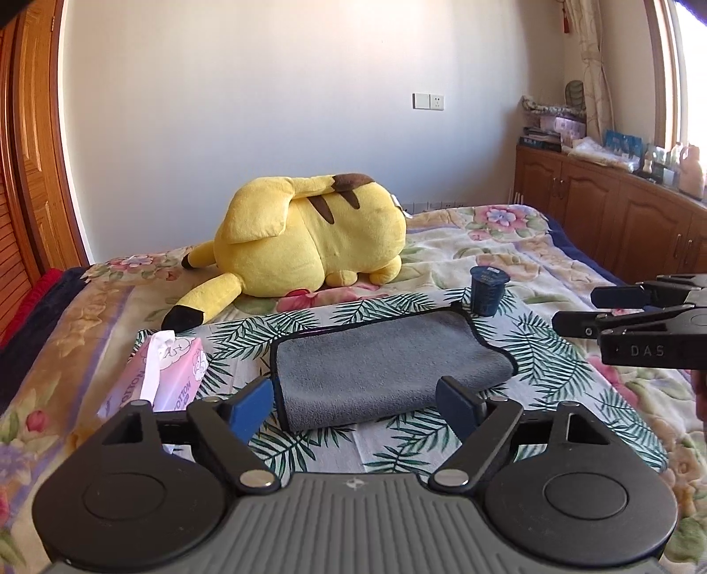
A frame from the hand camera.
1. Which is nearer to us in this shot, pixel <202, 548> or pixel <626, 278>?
pixel <202, 548>
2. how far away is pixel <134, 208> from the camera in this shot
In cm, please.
134.9
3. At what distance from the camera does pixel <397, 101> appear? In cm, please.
138.3
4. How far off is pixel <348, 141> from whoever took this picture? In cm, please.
144.8
